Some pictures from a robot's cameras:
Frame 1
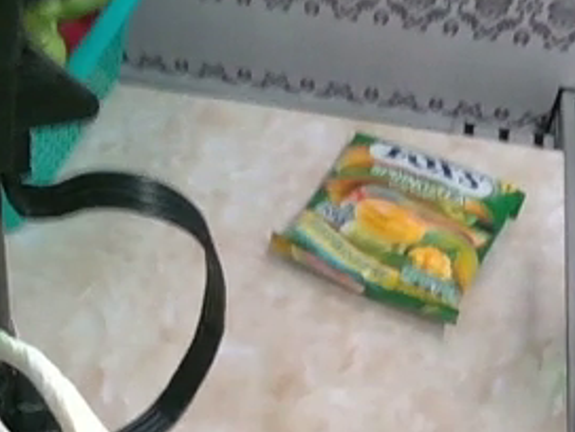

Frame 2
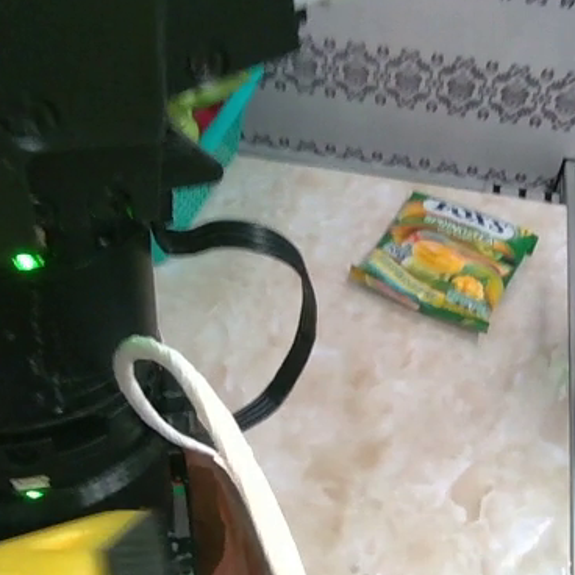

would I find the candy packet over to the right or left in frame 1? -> right
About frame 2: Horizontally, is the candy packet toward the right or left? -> right
